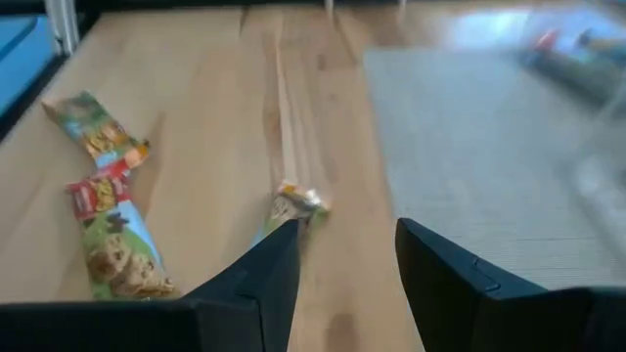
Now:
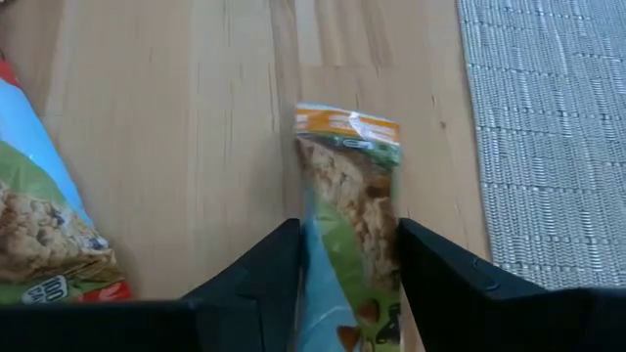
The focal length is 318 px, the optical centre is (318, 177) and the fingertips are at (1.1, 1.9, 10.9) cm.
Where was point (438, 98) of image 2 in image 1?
[368, 194]
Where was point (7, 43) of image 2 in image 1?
[132, 189]
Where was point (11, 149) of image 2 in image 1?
[131, 235]
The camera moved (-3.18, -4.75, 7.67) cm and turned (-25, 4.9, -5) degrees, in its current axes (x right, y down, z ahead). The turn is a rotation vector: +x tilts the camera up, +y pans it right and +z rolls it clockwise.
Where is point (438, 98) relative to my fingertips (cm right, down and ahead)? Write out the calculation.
Match in image 1: (368, 194)
Lens distortion: small
Without the rotation = (368, 194) rotated by (25, -4.9, 5) degrees = (347, 53)
Parallax in x = 347 − 438 = -91 px
Pixels from centre = 347 − 318 = 29 px
Depth = (focal length × move right − pixels from centre × move ahead) ÷ parallax = (318 × (-3.18) − 29 × 7.67) ÷ (-91) = (-1011.24 − 222.43) ÷ (-91) = -1233.67 ÷ (-91) = 13.6 cm
Right of the camera = (x − centre x) × depth ÷ focal length = (438 − 318) × 13.6 ÷ 318 = 5.1 cm
Down from the camera = (y − centre y) × depth ÷ focal length = (98 − 177) × 13.6 ÷ 318 = -3.4 cm
Offset = (right, down, depth) − fingertips = (5.1, -3.4, 13.6) − (1.1, 1.9, 10.9) = (4.0, -5.3, 2.7) cm
Between the fingers? no
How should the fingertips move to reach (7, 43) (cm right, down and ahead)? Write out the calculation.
Match in image 1: (132, 189)
Lens distortion: small
Without the rotation = (132, 189) rotated by (25, -4.9, 5) degrees = (78, 18)
Parallax in x = 78 − 7 = 71 px
Pixels from centre = 78 − 318 = -240 px
Depth = (focal length × move right − pixels from centre × move ahead) ÷ parallax = (318 × (-3.18) − (-240) × 7.67) ÷ 71 = (-1011.24 − (-1840.8)) ÷ 71 = 829.56 ÷ 71 = 11.7 cm
Right of the camera ≈ -11.6 cm
Down from the camera ≈ -5.0 cm
Offset = (right, down, depth) − fingertips = (-11.6, -5.0, 11.7) − (1.1, 1.9, 10.9) = (-12.7, -6.9, 0.8) cm
Between the fingers? no
